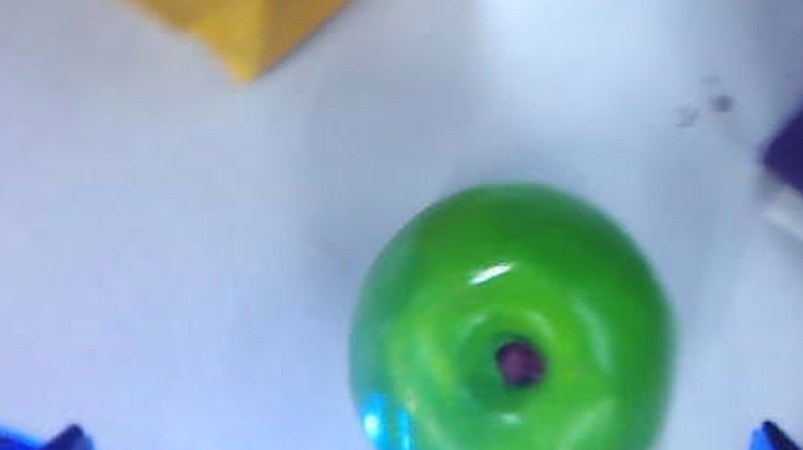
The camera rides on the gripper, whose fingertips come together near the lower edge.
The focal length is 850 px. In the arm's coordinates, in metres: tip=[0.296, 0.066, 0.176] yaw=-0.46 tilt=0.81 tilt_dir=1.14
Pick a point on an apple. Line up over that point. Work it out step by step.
Apple: at (515, 357)
Spot straight below the gripper: (473, 387)
Gap right in the image ~ 0.008 m
Gap up in the image ~ 0.006 m
Image right, in the arm's axes = (cos(yaw), sin(yaw)) = (cos(-0.46), sin(-0.46)) = (0.896, -0.444)
Image up, in the arm's axes = (-sin(yaw), cos(yaw)) = (0.444, 0.896)
Move = gap right * image right + gap up * image up = 0.008 * (0.896, -0.444) + 0.006 * (0.444, 0.896) = (0.010, 0.002) m
Goal = tip + move = (0.296, 0.066) + (0.010, 0.002) = (0.306, 0.068) m
Length of the move = sqrt(0.010**2 + 0.002**2) = 0.010 m
Lined up before moving (within 0.02 m)? 0.010 < 0.02, so yes
